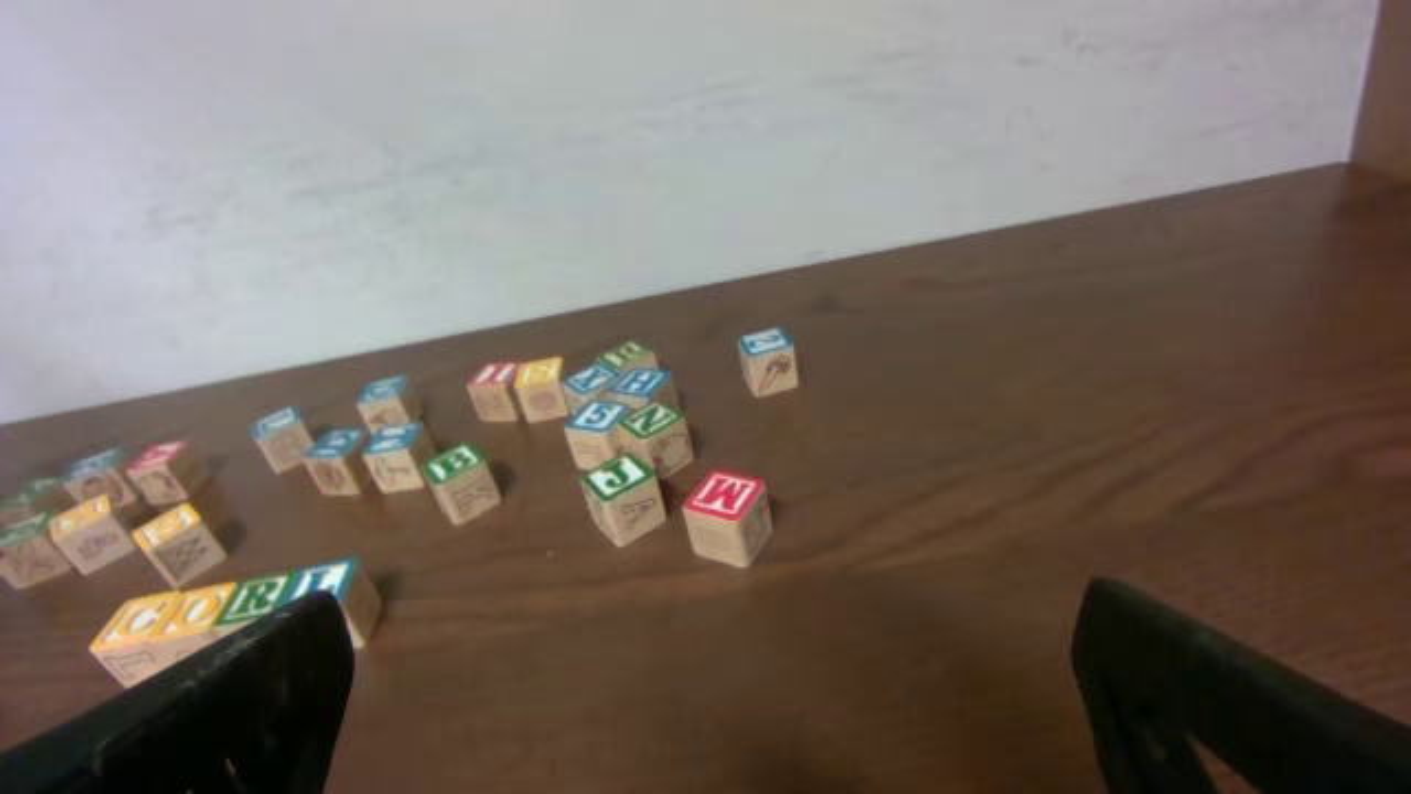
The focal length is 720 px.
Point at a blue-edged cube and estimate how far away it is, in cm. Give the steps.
Pixel: (336, 464)
Edges: (337, 428), (337, 495)
Size in pixels = 495 - 428 = 67 px
Actual size ~ 4.1 cm
Depth = focal length * actual size / size in pixels = 720 * 4.1 / 67 = 44.1 cm
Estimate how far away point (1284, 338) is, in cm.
41.3
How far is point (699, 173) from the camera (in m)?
0.581
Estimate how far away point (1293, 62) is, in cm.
57.5
